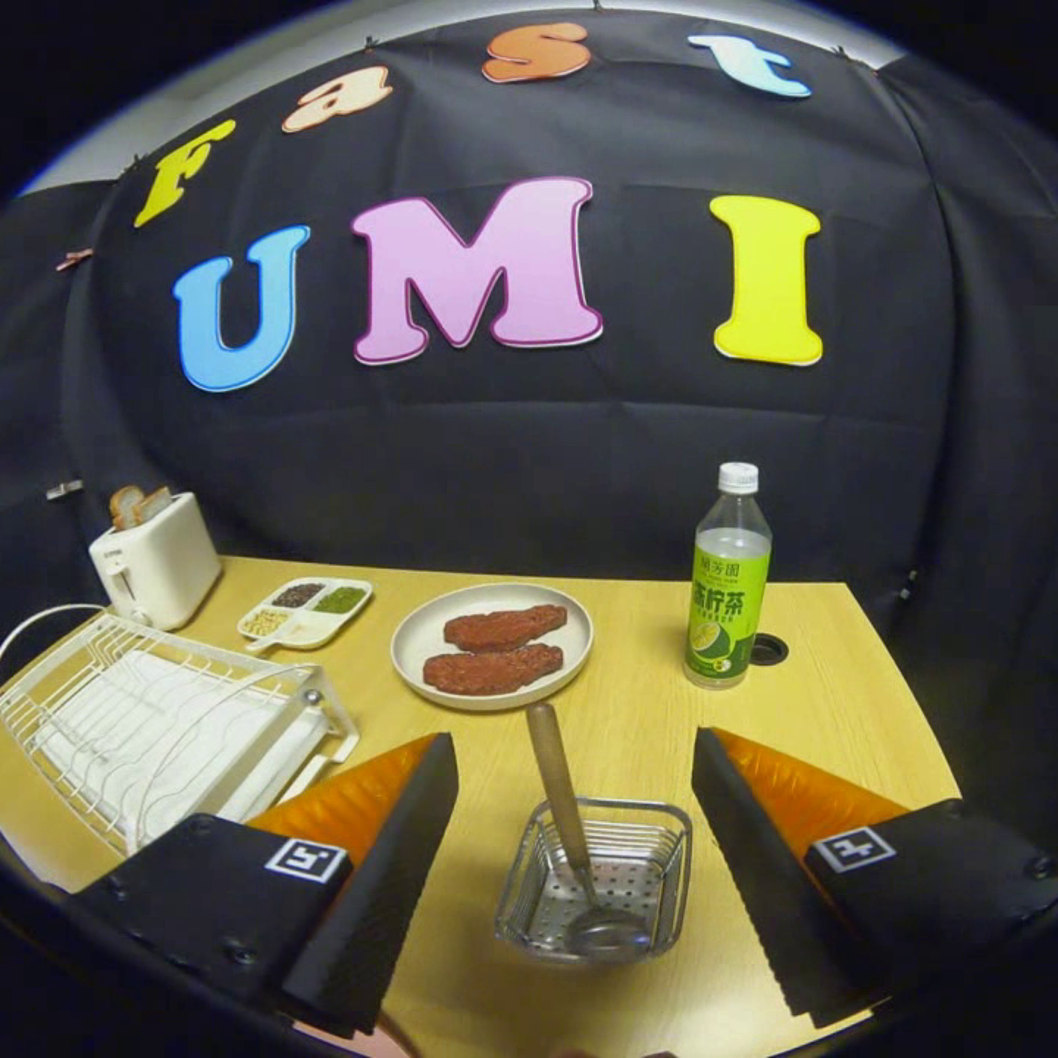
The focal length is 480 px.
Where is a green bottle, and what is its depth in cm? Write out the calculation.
Position in the image: (731, 534)
Endpoints: (693, 572), (765, 579)
Span in pixels = √((765 − 693)² + (579 − 572)²) = 72 px
Actual span ≈ 5.5 cm
Distance from the camera = focal length × actual span / span in pixels = 480 × 5.5 / 72 = 36.7 cm
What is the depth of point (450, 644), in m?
0.471
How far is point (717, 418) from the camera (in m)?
0.597
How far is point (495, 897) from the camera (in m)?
0.211
